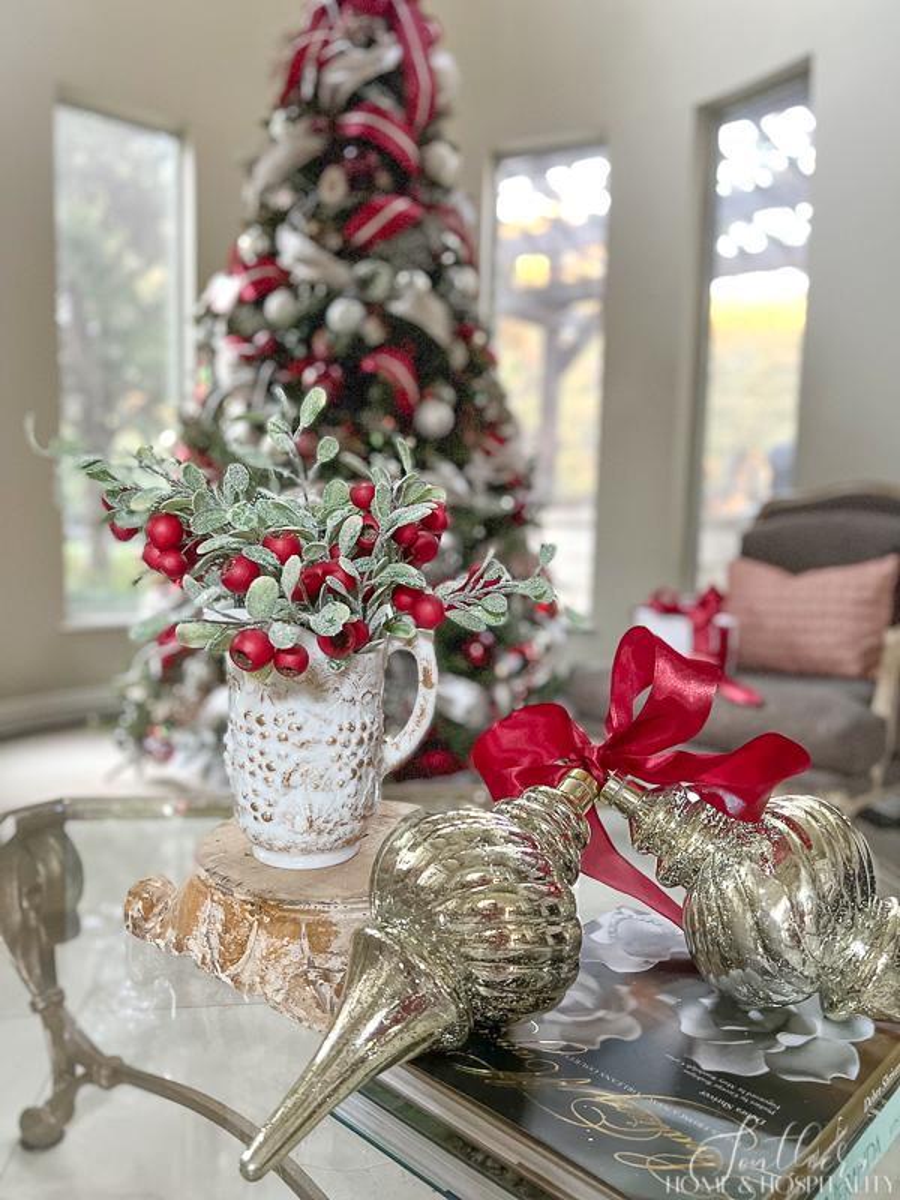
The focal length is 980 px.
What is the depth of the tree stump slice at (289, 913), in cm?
72.8
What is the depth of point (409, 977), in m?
0.560
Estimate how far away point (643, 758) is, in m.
0.725
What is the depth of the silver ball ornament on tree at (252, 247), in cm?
241.8
